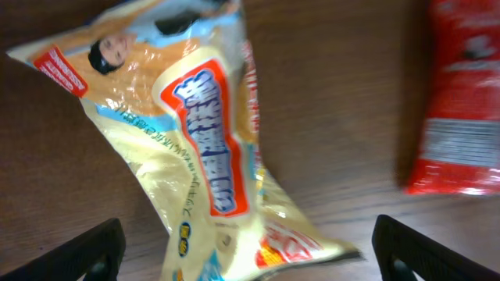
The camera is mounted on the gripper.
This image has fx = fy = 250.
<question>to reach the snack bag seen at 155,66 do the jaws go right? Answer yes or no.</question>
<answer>No.</answer>
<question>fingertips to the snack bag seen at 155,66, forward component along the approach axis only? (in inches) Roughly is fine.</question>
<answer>It's 3 in.</answer>
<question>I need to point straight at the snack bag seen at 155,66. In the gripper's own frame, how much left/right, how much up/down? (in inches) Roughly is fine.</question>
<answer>Move the gripper 2 in to the left and 2 in up.</answer>
